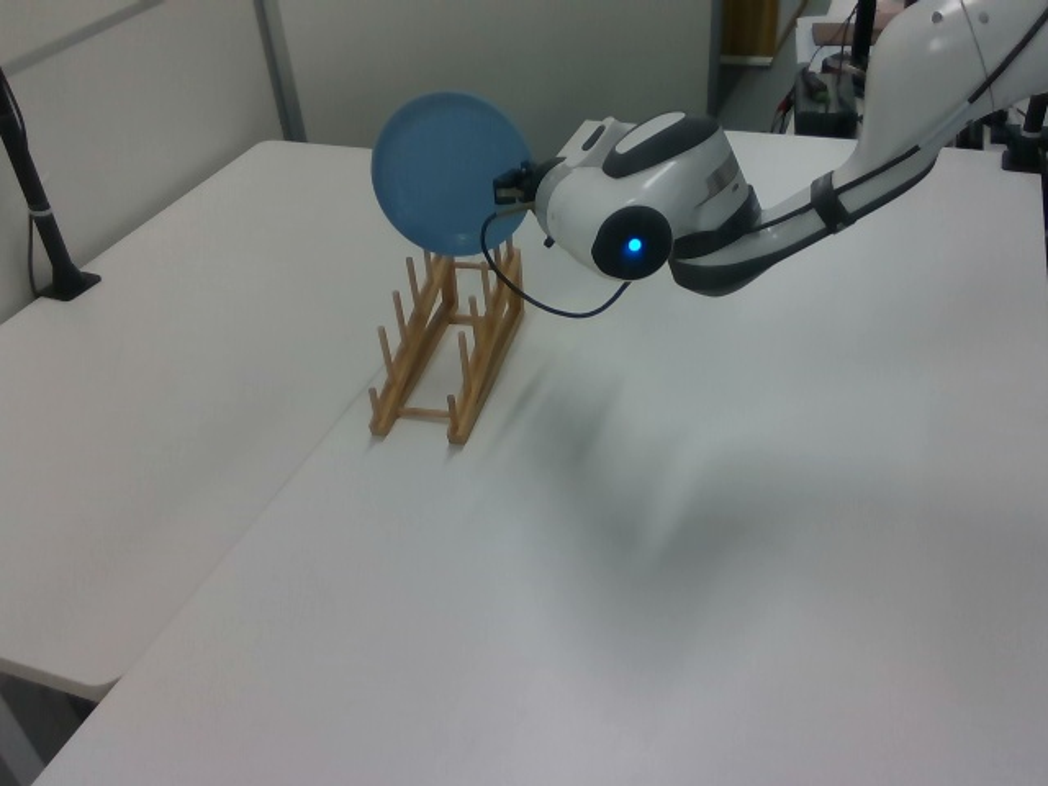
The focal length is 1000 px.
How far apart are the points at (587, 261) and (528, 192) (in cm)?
19.5
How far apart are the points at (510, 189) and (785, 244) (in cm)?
31.4
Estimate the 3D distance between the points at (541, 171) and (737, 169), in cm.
21.9
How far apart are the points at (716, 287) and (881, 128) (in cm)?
20.1
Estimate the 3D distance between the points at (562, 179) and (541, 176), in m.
0.07
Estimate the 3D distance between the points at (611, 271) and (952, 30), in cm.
33.1
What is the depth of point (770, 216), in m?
0.95
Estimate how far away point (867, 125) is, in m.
0.87
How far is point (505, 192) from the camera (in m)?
1.09
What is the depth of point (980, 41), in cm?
78.6
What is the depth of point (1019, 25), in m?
0.78
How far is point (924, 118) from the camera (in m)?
0.83
